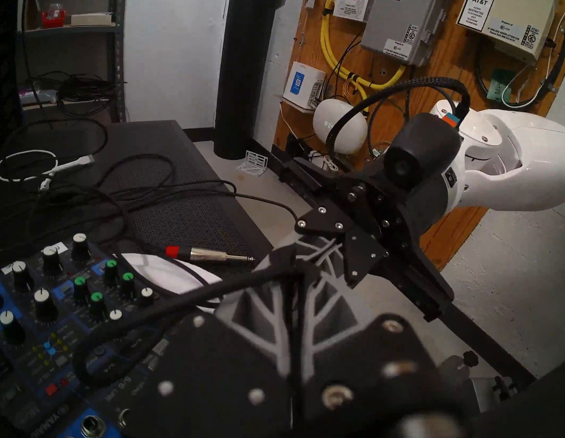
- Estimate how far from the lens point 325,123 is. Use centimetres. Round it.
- Looks like 108 centimetres.
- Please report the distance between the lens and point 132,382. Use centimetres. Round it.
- It's roughly 12 centimetres from the lens.
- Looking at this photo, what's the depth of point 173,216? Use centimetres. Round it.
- Depth: 32 centimetres.
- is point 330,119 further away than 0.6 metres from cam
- yep
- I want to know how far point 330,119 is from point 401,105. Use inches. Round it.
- My estimate is 11 inches.
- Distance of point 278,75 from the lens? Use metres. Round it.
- The depth is 1.44 metres.
